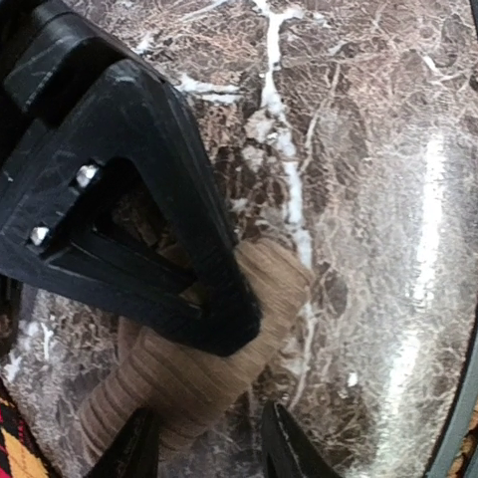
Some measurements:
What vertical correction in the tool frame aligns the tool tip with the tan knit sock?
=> Looks like 6 mm up.
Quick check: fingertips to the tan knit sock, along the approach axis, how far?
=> 9 mm from the fingertips.
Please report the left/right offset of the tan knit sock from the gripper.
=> My estimate is 6 mm left.
